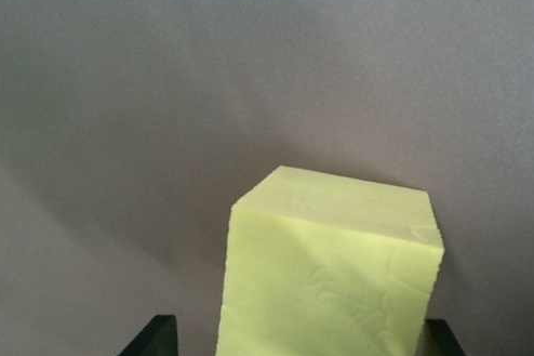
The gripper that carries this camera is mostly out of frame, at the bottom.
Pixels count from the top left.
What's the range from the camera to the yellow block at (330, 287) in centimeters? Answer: 12.6 cm
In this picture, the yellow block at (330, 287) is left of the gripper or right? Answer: right
